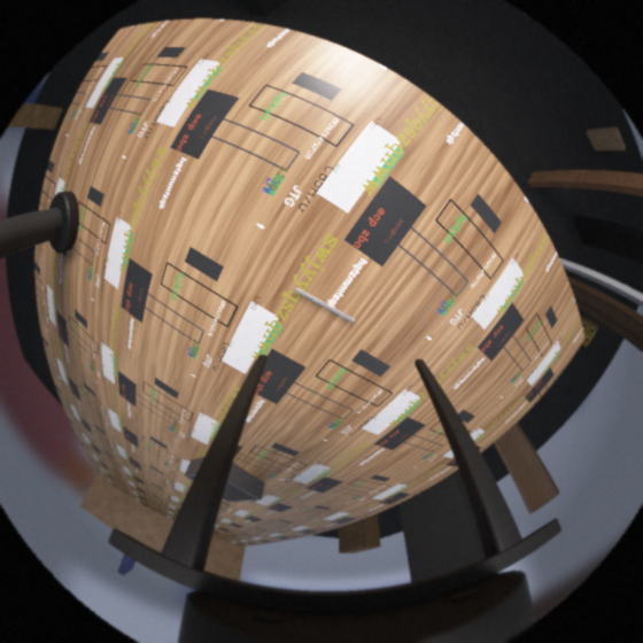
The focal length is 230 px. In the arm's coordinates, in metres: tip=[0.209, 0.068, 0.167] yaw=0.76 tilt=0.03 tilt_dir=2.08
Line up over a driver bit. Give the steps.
Driver bit: pixel (324, 304)
Spot straight below the gripper: (335, 295)
Offset right in the picture ≈ -0.010 m
Offset up in the picture ≈ -0.007 m
Picture right, in the arm's axes = (cos(yaw), sin(yaw)) = (cos(0.76), sin(0.76)) = (0.725, 0.689)
Picture up, in the arm's axes = (-sin(yaw), cos(yaw)) = (-0.689, 0.725)
Move = offset right × picture right + offset up × picture up = -0.010 × (0.725, 0.689) + (-0.007) × (-0.689, 0.725) = (-0.002, -0.012) m
Goal = tip + move = (0.209, 0.068) + (-0.002, -0.012) = (0.207, 0.056) m
Length of the move = √((-0.002)² + (-0.012)²) = 0.012 m
Lined up before the move (within 0.02 m)? 0.012 < 0.02, so yes
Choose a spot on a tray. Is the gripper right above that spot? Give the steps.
Tray: pixel (235, 479)
Spot straight below the gripper: (335, 295)
Offset right in the picture ≈ -0.152 m
Offset up in the picture ≈ -0.321 m
Picture right, in the arm's axes = (cos(yaw), sin(yaw)) = (cos(0.76), sin(0.76)) = (0.725, 0.689)
Picture up, in the arm's axes = (-sin(yaw), cos(yaw)) = (-0.689, 0.725)
Move = offset right × picture right + offset up × picture up = -0.152 × (0.725, 0.689) + (-0.321) × (-0.689, 0.725) = (0.111, -0.337) m
Goal = tip + move = (0.209, 0.068) + (0.111, -0.337) = (0.320, -0.269) m
Length of the move = √(0.111² + (-0.337)²) = 0.355 m
Lined up (within 0.02 m)? 0.355 ≥ 0.02, so no
